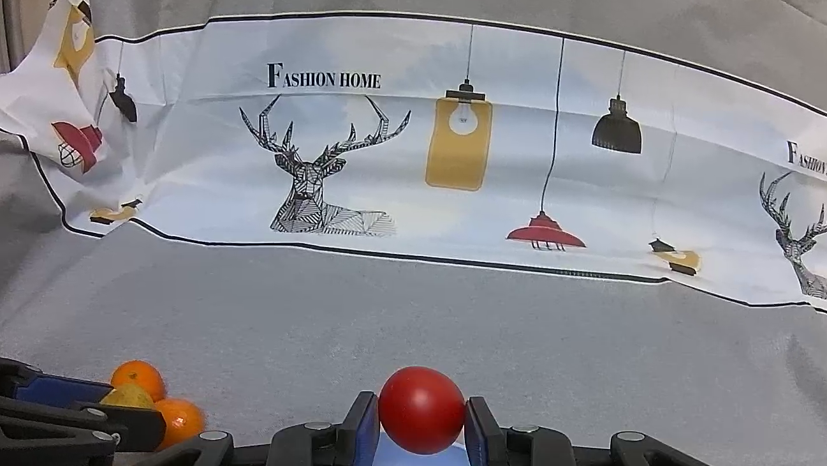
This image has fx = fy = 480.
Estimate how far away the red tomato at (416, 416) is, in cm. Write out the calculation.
Physical size ~ 2.6 cm
Edge pixels: (397, 443), (445, 376)
Apparent size = sqrt((445 - 397)**2 + (443 - 376)**2) = 82 px
Distance = focal length * physical size / apparent size = 480 * 2.6 / 82 = 15.2 cm
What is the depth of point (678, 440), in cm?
29.6
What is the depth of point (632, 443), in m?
0.09
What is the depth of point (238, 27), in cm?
44.6
